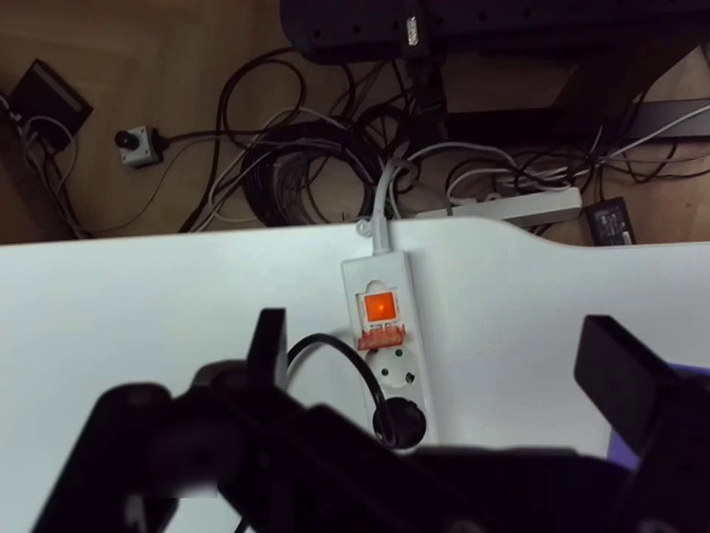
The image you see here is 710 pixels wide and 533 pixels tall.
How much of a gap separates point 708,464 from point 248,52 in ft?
4.095

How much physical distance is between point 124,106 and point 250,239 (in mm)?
976

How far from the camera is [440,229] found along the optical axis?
16.96 inches

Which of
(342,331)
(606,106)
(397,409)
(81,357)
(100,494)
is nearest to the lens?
(100,494)

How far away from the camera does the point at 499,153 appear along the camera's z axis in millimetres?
1108

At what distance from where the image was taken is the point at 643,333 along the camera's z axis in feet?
1.348

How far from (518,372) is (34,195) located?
1163mm

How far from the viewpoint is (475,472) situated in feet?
0.300

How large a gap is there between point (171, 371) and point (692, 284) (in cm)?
42.4

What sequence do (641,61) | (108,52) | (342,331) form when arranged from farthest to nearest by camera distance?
(108,52) → (641,61) → (342,331)

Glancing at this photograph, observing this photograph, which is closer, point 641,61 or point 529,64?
point 641,61

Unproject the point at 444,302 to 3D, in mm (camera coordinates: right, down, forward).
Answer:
(70, 29, 434)

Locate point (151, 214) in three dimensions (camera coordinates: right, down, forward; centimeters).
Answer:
(-47.7, -12.2, 125.1)

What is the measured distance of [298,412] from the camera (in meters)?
0.097

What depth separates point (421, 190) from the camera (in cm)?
114.5

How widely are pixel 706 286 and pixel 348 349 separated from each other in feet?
0.869

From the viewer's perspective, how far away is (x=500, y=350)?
0.428 metres

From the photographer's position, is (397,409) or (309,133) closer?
(397,409)

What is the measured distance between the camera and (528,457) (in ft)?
0.318

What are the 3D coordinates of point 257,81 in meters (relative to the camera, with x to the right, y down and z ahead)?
(-0.216, -0.410, 1.194)

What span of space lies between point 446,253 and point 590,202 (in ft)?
2.550

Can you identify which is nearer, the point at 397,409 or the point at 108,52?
the point at 397,409

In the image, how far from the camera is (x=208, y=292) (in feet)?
1.543
